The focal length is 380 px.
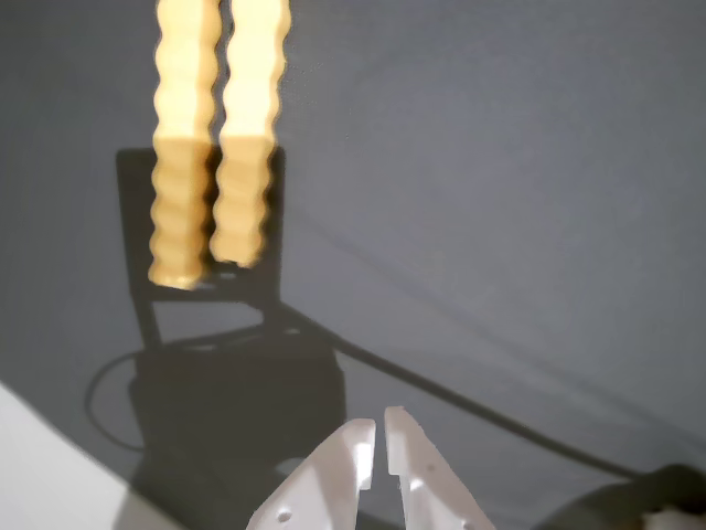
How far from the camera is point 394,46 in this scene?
0.126 m

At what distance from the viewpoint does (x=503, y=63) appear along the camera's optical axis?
4.88 inches

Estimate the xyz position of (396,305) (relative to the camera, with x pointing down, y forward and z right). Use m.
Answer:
(0.006, 0.158, 0.031)

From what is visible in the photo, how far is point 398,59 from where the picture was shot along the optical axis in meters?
0.127

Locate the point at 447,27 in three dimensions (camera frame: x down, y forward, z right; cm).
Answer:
(-8.4, 12.2, 4.0)

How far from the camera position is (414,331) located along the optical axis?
0.160 meters

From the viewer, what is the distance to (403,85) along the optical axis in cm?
13.0

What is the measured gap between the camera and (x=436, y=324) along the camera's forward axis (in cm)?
15.8

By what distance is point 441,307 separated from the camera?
15.6 cm

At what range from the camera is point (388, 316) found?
159mm

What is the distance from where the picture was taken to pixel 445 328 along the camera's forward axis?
158mm
